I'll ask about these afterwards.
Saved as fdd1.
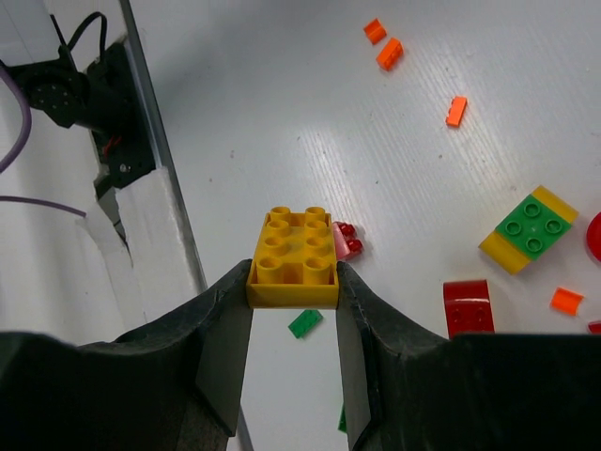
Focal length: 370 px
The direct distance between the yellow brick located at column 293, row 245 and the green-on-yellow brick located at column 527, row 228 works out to 17.4 centimeters.
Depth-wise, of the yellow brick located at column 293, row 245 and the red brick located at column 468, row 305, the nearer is the yellow brick.
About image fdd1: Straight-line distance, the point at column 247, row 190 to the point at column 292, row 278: 28.3 centimeters.
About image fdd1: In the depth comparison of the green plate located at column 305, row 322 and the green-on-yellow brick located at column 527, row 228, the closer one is the green-on-yellow brick.
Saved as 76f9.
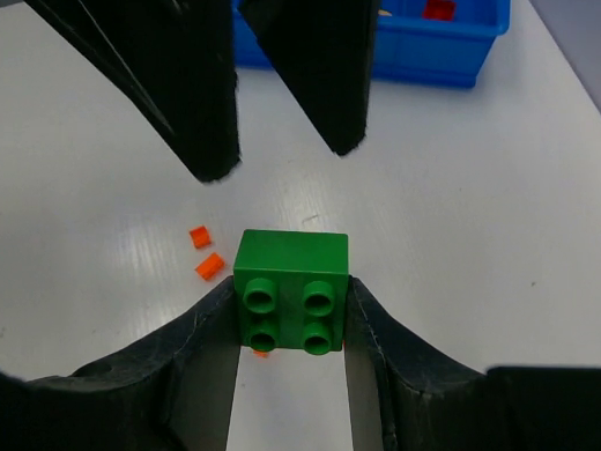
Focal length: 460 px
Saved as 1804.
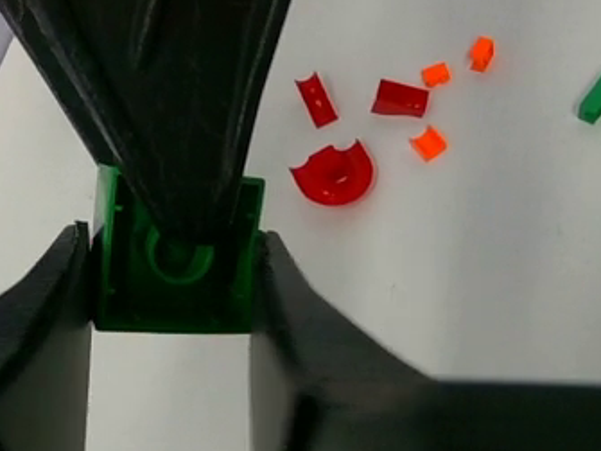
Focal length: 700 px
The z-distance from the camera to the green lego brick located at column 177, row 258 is 13.9 centimeters.
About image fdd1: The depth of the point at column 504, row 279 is 29.2 centimeters.
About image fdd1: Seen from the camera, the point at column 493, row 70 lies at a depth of 30.7 centimeters.
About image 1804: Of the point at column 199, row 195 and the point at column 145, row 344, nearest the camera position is the point at column 199, row 195.
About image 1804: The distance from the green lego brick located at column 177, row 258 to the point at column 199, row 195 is 1.7 centimeters.
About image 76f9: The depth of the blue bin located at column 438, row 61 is 43.9 centimeters.
